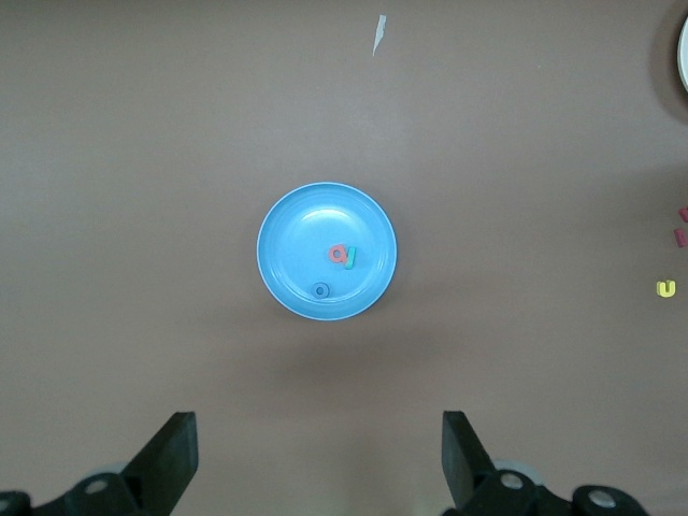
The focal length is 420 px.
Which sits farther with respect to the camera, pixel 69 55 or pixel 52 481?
pixel 52 481

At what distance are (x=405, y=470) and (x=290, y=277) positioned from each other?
1.191 ft

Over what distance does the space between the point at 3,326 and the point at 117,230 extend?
0.237 meters

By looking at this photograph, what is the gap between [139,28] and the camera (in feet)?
1.854

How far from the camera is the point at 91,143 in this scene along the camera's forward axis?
0.589 m

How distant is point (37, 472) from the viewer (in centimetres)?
66.7

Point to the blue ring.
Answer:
(320, 290)

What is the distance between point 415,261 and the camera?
61.6 centimetres

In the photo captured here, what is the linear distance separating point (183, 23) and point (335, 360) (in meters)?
0.526

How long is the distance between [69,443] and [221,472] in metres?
0.247

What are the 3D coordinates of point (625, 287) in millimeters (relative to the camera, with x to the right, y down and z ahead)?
(419, 37, 622)

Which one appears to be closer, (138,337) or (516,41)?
(516,41)

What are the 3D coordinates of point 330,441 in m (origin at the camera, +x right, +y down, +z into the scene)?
(-0.027, 0.284, 0.659)

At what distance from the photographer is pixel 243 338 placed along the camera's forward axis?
63.3cm

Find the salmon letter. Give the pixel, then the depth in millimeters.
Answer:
[340,255], 608 millimeters

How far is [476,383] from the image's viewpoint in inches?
25.38

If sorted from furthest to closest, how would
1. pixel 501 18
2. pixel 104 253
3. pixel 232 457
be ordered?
pixel 232 457, pixel 104 253, pixel 501 18

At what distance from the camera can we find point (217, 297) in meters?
0.623

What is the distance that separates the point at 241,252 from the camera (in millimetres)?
613
